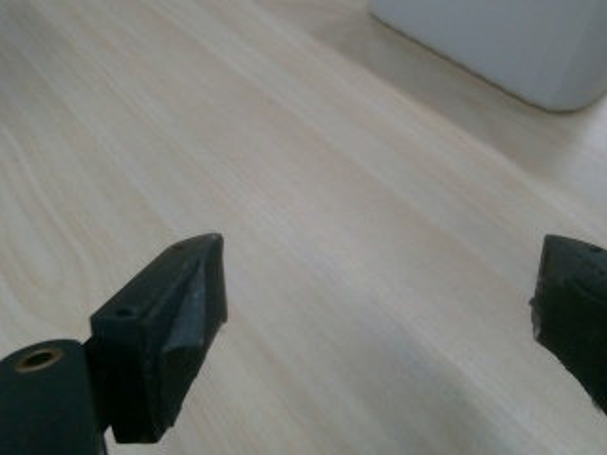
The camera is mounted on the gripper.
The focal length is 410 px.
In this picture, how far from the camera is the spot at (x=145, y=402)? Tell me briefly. The camera sees the spot at (x=145, y=402) at a depth of 0.069 m.
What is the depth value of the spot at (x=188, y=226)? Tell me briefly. The camera sees the spot at (x=188, y=226) at a depth of 0.179 m.
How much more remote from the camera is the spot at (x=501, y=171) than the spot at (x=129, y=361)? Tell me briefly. The spot at (x=501, y=171) is farther from the camera than the spot at (x=129, y=361) by 0.109 m.
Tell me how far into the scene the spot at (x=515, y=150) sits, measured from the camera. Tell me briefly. The camera is separated from the spot at (x=515, y=150) by 0.182 m.
